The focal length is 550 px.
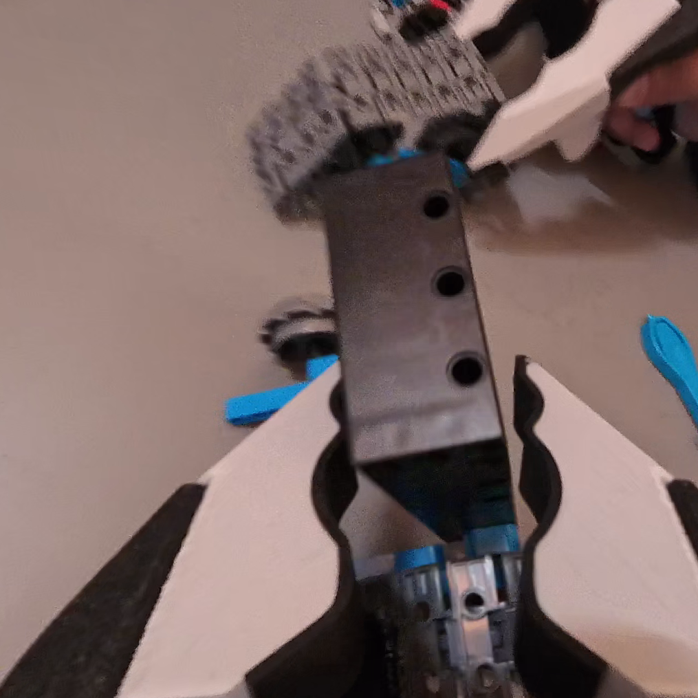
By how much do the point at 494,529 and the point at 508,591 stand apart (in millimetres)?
17

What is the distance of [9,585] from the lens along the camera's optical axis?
0.578 ft

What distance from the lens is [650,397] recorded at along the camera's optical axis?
269mm

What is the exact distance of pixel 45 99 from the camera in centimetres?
26.0

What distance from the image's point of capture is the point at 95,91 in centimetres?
26.8

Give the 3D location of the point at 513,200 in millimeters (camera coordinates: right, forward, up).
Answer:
(95, 308, 80)

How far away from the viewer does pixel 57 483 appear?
0.631 ft

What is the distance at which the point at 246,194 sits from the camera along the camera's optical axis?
0.865 feet

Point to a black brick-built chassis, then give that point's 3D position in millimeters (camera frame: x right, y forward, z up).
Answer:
(408,313), at (12, 98, 6)

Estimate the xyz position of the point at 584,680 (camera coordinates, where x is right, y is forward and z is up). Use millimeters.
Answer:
(29, 60, -41)

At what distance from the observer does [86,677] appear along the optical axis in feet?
0.216

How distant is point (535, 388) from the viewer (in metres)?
0.115
